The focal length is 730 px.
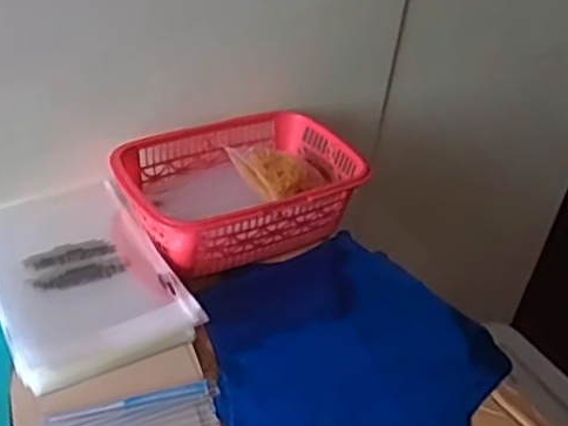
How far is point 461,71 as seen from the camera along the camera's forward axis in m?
1.320

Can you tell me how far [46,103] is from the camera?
0.657m

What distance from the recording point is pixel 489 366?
0.607 m

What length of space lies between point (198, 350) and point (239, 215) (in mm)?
113

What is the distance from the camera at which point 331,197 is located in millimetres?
663

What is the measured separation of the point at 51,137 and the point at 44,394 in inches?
9.92

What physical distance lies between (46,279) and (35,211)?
0.099 meters

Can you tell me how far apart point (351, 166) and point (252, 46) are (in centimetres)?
17.2

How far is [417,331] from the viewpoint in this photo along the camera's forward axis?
637mm

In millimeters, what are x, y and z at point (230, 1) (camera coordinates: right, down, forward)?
(-54, -213, 719)

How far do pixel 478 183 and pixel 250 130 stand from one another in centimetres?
77.7

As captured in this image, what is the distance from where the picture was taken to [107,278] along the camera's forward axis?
0.590m

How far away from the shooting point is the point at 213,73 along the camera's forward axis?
2.453 feet

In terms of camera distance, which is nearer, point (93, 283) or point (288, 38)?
point (93, 283)

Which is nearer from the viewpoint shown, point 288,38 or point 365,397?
point 365,397

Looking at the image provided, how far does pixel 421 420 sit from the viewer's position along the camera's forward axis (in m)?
0.550

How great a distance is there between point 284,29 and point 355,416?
15.93 inches

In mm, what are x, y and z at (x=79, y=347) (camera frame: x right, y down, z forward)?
(-152, 99, 531)

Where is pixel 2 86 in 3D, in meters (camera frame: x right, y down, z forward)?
(-0.253, -0.114, 0.634)

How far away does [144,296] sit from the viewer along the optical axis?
575 mm
